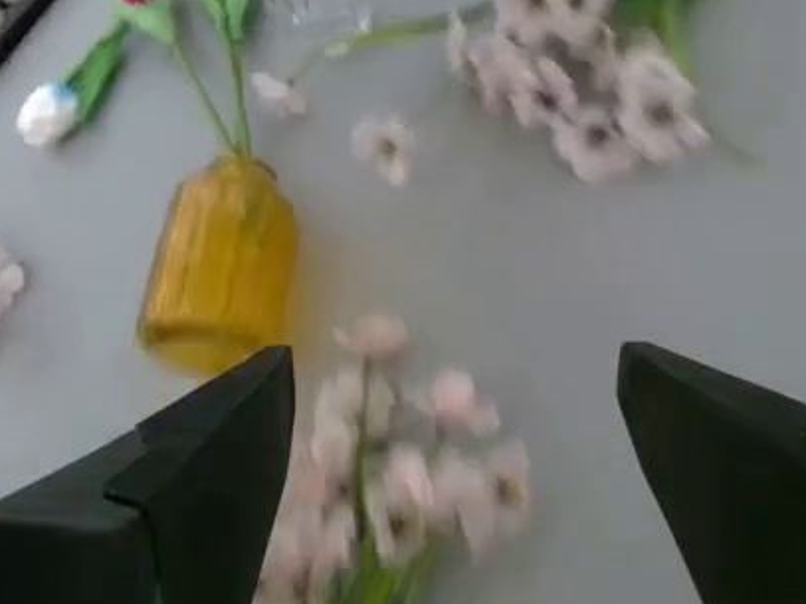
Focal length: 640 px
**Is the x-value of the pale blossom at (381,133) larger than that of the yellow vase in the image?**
yes

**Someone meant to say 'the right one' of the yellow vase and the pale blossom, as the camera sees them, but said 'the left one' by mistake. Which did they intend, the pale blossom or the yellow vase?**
the pale blossom

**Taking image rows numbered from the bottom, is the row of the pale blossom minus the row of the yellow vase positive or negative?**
positive

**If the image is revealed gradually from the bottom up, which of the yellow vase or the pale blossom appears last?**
the pale blossom

